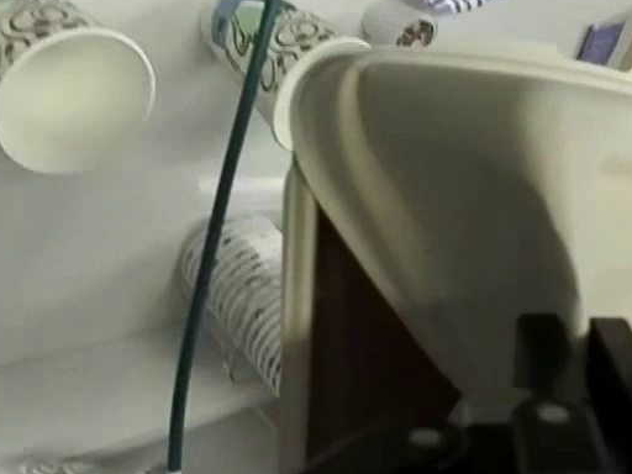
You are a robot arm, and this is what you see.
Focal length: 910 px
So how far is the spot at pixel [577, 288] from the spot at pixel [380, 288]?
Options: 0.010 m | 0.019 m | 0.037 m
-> 0.037 m
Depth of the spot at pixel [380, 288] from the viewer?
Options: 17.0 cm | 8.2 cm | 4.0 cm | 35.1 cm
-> 17.0 cm
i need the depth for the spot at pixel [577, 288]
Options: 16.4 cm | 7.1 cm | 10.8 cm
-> 16.4 cm
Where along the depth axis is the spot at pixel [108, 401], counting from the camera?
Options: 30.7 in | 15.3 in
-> 30.7 in
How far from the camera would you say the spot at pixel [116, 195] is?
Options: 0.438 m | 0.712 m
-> 0.712 m
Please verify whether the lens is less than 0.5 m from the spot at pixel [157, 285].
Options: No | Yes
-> No
